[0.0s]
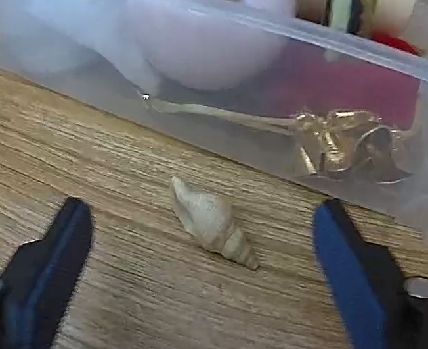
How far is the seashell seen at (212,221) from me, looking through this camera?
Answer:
13.3 cm
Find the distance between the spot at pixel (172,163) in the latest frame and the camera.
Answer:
16.3 cm
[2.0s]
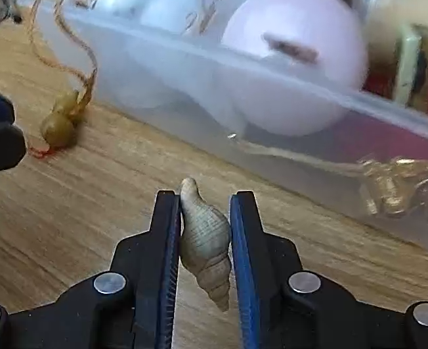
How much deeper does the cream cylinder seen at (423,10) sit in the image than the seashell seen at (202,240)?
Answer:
3.8 cm
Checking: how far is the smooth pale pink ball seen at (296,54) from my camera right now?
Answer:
13.8 cm
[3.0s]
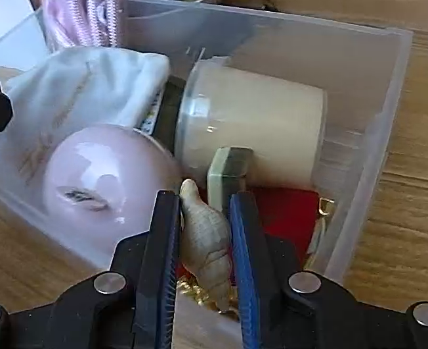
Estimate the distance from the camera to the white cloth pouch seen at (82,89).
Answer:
20.2 cm
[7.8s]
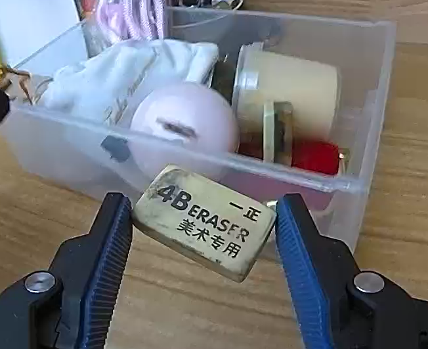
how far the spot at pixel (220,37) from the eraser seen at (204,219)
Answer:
22.7 cm
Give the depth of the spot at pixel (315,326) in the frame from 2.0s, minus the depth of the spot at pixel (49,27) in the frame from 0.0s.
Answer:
-6.6 cm
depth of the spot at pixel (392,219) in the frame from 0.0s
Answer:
14.5 cm
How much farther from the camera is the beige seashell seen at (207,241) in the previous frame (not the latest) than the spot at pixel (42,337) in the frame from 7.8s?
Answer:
5.2 cm
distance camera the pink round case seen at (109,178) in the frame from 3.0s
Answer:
15.8 cm
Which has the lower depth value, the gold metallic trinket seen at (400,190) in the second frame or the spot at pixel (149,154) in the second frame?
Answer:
the gold metallic trinket seen at (400,190) in the second frame
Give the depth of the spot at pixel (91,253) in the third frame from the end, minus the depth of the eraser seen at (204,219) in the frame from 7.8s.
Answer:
5.9 cm
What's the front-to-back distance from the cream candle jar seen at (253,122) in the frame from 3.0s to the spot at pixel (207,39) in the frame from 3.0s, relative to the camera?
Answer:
5.9 cm
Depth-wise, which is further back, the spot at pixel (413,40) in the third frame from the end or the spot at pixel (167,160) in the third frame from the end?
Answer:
the spot at pixel (167,160) in the third frame from the end
